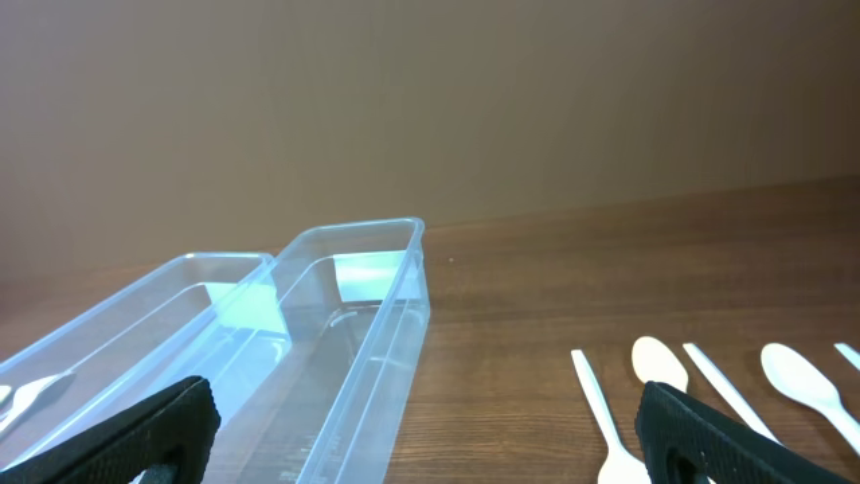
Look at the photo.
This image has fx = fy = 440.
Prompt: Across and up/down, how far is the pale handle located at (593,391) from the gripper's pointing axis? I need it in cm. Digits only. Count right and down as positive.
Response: (+12.2, +16.2)

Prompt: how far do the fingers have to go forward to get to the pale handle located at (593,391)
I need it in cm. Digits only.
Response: 17.3

